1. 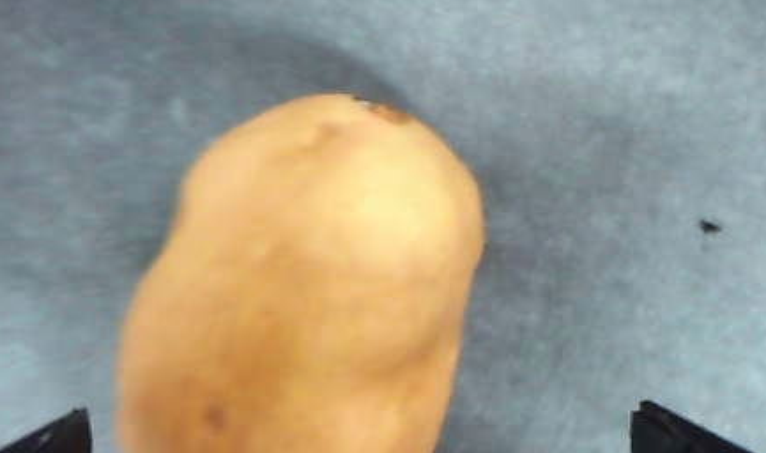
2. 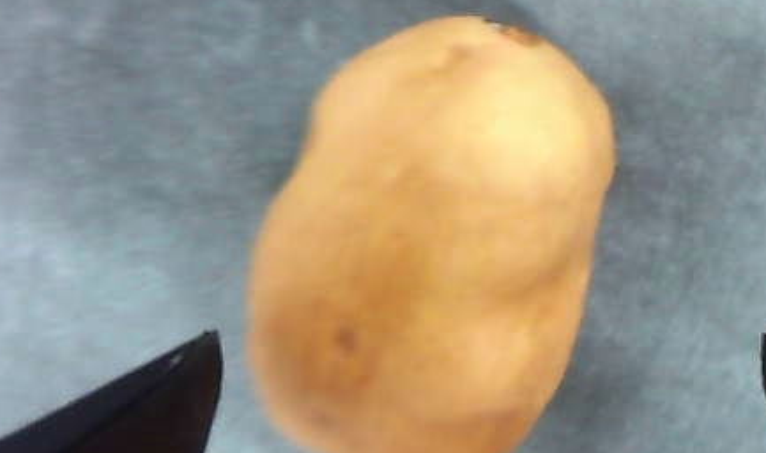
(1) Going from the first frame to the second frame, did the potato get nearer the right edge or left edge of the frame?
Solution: Right edge.
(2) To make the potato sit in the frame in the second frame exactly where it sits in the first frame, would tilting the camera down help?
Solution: No.
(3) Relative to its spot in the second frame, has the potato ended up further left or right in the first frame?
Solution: Left.
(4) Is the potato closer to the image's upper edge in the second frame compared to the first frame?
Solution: Yes.
